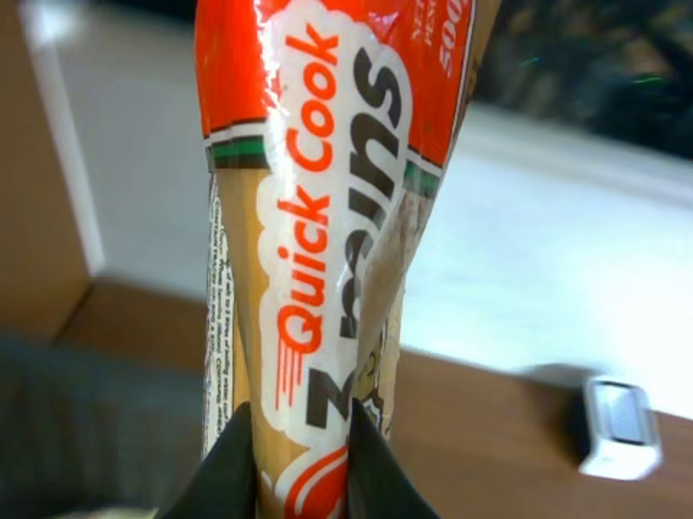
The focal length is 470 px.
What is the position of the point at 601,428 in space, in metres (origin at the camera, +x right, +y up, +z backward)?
(0.355, -0.237, -0.683)

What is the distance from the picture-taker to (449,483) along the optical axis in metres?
0.64

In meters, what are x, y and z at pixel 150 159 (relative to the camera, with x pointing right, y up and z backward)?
(-0.255, 0.131, -0.589)

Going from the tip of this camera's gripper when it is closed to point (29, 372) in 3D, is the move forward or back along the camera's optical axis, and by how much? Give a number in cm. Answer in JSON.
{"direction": "forward", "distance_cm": 25.8}

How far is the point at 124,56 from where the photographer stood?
50.8 centimetres

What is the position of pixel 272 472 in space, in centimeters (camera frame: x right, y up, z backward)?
(-1.1, -3.1, -6.8)

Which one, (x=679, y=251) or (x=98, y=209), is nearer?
(x=679, y=251)

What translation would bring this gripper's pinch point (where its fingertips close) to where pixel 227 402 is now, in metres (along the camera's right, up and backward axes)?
(-0.016, 0.003, -0.004)

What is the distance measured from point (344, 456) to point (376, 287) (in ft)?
0.09

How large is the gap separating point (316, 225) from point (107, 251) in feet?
2.42

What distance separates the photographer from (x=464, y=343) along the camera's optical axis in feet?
2.49

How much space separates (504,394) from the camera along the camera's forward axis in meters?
0.77

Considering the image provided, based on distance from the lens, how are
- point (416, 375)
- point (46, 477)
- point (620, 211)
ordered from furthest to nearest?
point (416, 375), point (620, 211), point (46, 477)

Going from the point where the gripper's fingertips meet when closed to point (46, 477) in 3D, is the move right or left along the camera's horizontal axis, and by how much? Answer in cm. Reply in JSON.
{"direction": "left", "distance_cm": 29.3}

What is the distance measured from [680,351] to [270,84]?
2.754 ft

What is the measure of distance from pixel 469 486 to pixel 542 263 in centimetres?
31.4

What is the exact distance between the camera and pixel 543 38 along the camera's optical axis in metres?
0.56

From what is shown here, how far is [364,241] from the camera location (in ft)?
0.23

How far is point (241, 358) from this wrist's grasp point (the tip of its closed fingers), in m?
0.02

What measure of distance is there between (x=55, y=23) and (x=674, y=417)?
1072mm

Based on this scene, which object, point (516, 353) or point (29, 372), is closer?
point (29, 372)

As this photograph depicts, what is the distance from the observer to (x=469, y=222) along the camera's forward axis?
1.999 feet

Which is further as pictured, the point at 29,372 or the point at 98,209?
the point at 98,209

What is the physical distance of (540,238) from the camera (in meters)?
0.61

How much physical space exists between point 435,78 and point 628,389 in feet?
2.58

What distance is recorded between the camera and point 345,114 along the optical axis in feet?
0.21

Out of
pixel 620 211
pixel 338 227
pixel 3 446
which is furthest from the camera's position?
pixel 620 211
